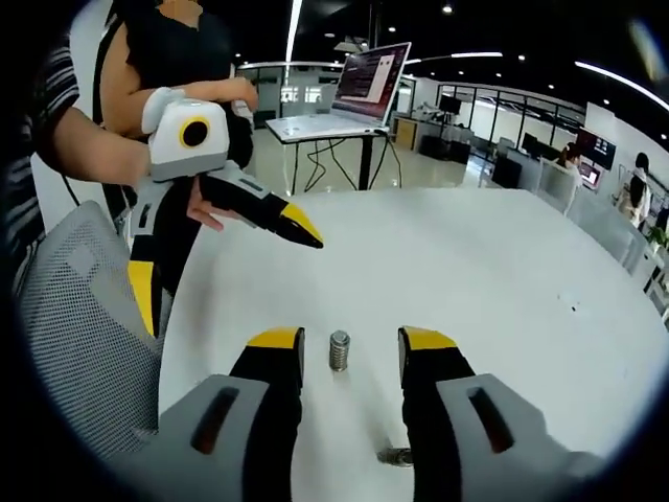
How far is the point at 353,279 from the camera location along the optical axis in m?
0.29

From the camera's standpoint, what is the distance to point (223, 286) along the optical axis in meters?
0.26

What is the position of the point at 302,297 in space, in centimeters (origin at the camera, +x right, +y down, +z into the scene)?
(-5.0, 6.8, 26.1)

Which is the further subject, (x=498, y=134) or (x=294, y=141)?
(x=498, y=134)

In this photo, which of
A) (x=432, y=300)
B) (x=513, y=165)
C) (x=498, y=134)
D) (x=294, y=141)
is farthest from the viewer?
(x=498, y=134)

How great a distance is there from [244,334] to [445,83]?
6.35m

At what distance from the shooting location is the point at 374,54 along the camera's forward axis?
47.9cm

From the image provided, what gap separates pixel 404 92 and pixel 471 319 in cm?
591.6

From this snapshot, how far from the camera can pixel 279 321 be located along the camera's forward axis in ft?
0.74

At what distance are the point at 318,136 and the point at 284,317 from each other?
392 mm

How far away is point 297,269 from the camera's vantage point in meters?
0.30

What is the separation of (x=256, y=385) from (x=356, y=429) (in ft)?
0.43

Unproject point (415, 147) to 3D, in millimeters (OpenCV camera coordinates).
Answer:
(1539, -2019, 4299)

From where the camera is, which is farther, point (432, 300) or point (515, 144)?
point (515, 144)

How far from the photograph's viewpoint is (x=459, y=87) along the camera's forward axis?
3.98 m

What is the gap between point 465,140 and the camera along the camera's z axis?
13.254ft

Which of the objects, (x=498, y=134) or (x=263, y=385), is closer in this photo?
(x=263, y=385)

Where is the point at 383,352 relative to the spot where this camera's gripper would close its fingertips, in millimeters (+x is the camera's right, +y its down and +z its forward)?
(36, 50, 76)

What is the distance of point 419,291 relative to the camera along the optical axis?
0.28m

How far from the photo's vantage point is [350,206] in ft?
1.62

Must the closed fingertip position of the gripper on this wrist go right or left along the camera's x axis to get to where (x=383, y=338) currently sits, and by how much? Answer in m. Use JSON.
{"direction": "right", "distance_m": 0.038}

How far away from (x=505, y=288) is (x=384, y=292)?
0.21 meters

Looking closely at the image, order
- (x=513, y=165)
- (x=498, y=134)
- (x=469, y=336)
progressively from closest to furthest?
1. (x=469, y=336)
2. (x=513, y=165)
3. (x=498, y=134)

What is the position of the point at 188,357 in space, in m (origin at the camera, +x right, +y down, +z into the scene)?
(-0.161, 0.120, 0.164)

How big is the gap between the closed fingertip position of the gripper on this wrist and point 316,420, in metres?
0.09

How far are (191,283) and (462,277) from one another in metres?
0.40

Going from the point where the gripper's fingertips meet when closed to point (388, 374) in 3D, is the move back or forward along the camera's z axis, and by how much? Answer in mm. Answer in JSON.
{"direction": "forward", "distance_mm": 54}
